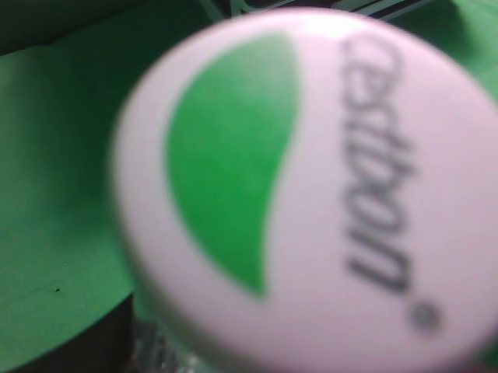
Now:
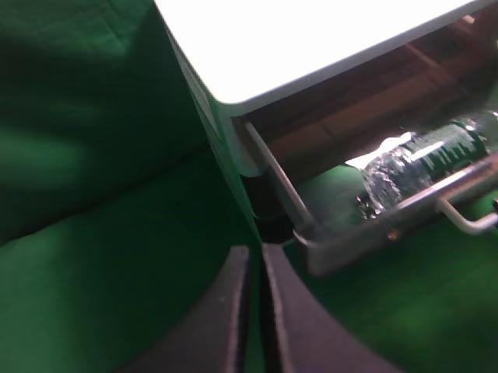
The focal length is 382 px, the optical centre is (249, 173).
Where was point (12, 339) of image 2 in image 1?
out of view
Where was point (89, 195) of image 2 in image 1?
[55, 20]
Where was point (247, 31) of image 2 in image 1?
out of view
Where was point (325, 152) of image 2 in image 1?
out of view
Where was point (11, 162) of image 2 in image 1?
out of view
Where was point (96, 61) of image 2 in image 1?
out of view
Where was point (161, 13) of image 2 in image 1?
out of view
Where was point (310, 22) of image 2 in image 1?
out of view
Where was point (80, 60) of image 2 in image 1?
out of view
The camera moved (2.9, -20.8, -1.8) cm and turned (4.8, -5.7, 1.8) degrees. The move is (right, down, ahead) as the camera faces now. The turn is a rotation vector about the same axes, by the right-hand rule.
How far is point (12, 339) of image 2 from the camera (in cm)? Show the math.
In image 1: out of view, so can't triangulate
Depth by eye ≈ 54.2 cm
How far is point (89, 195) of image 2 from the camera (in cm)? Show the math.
In image 1: (55, 20)
Lens distortion: small
Corrected for the turn = (55, 20) rotated by (-4.8, 5.7, -1.8) degrees = (101, 67)
Parallax in y = 67 − 195 = -128 px
Pixels from centre = 67 − 173 = -106 px
Depth = (focal length × move down − pixels from centre × move ahead) ÷ parallax = (382 × (-20.8) − (-106) × (-1.8)) ÷ (-128) = (-7945.6 − 190.8) ÷ (-128) = -8136.4 ÷ (-128) = 63.6 cm
